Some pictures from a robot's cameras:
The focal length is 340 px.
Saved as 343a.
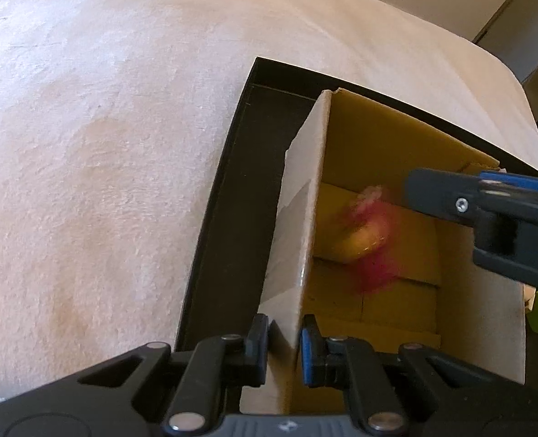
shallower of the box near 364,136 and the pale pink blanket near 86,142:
The box
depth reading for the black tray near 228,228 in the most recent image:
24.5 centimeters
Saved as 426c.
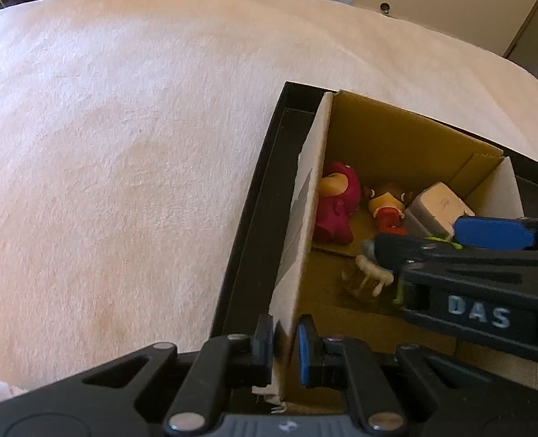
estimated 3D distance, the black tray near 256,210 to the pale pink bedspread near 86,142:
19.2 centimeters
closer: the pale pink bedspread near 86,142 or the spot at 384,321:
The spot at 384,321
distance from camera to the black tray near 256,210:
27.4 centimeters
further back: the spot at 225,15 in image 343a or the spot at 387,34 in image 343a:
The spot at 387,34 in image 343a
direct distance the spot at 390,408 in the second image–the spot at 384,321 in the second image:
18.3 centimeters
